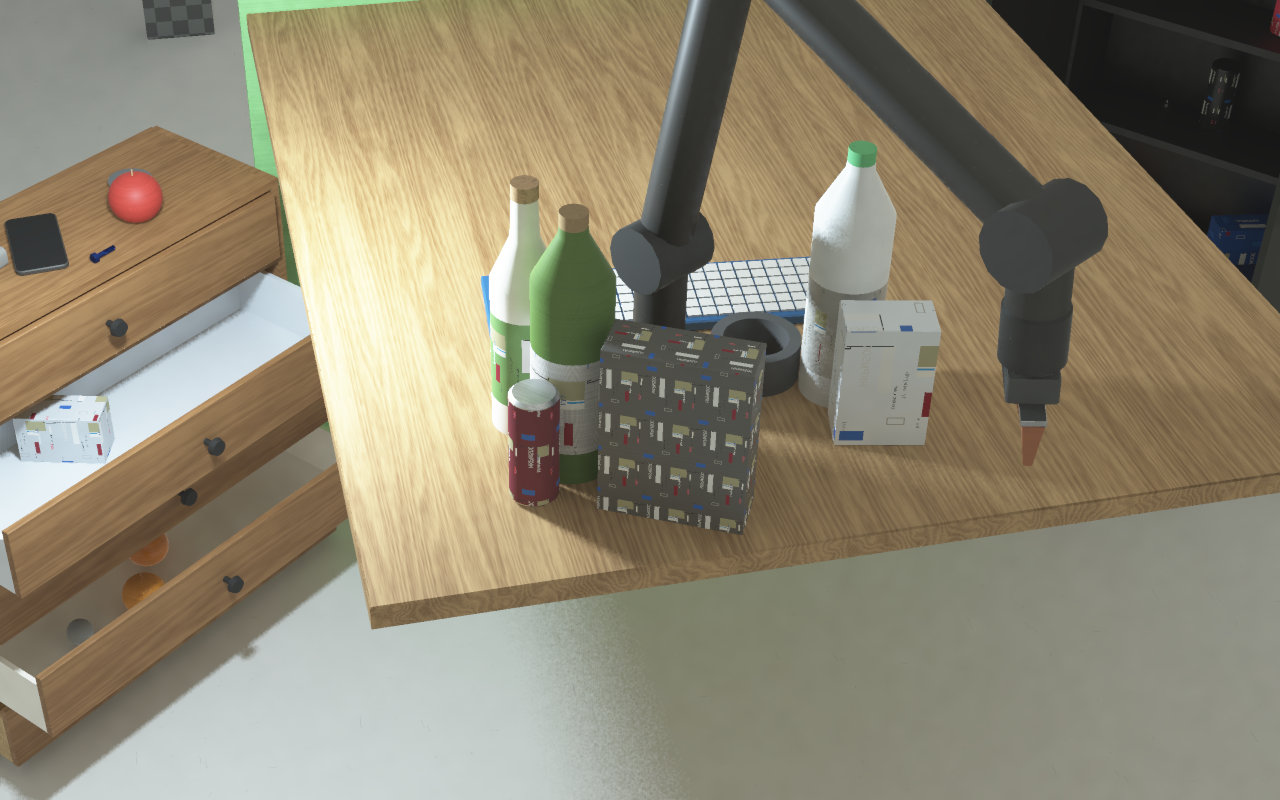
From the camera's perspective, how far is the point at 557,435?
1.952m

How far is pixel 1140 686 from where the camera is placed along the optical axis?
3.083 meters

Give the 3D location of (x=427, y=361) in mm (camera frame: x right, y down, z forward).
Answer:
(-246, -45, 2199)

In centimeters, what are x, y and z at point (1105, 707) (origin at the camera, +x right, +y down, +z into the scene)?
(74.7, 49.3, 304.2)

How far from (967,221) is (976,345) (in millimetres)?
289

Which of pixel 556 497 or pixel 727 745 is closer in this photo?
pixel 556 497

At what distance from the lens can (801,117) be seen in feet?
8.900

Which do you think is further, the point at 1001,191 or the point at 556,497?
the point at 556,497

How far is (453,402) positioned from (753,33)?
1051 mm

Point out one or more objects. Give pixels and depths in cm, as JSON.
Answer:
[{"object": "bottle", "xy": [572, 335], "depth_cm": 191.1}]

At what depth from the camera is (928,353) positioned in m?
2.023

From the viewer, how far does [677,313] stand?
81.17 inches

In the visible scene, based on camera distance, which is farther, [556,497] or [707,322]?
[707,322]

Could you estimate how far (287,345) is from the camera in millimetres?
3064

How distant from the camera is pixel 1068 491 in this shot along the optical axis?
2.040 metres

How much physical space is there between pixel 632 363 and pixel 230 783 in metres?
1.312

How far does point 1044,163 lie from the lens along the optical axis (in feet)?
8.611

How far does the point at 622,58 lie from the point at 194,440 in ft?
2.783
